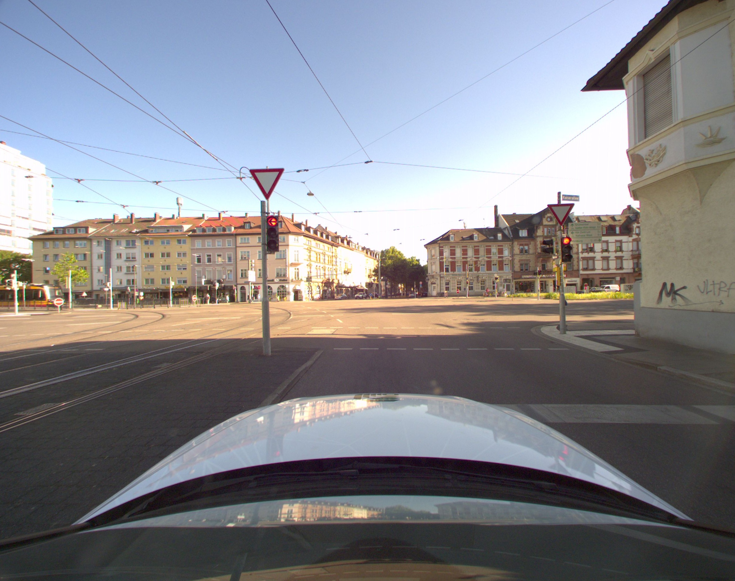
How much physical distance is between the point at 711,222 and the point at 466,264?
47.8m

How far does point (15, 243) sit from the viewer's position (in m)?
75.0

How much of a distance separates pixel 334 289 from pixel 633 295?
68.5 m

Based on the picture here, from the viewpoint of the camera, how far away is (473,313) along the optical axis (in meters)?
16.3

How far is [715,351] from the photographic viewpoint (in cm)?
583

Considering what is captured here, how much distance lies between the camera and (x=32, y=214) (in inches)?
3108

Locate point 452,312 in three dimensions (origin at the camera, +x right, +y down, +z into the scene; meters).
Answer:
(4.93, 1.45, 16.97)

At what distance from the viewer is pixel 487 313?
637 inches

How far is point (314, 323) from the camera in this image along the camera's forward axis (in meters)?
12.5

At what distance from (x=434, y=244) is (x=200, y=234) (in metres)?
49.4

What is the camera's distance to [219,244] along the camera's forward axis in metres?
58.6

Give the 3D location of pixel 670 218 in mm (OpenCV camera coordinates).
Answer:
(7347, -1703, 6786)

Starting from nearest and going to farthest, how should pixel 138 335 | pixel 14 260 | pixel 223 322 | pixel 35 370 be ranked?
pixel 35 370, pixel 138 335, pixel 223 322, pixel 14 260

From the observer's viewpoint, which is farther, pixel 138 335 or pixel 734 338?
pixel 138 335

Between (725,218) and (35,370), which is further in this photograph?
(725,218)

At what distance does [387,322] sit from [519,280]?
5374 cm

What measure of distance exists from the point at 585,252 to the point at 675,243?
6264 cm

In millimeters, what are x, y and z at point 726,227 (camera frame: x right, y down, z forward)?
(7326, -1252, 5695)

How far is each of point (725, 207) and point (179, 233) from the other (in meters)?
71.9

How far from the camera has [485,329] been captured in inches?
401

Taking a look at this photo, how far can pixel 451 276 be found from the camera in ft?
188

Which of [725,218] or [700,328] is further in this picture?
[700,328]

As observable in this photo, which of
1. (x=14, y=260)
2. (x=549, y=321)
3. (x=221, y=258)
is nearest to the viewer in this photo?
(x=549, y=321)
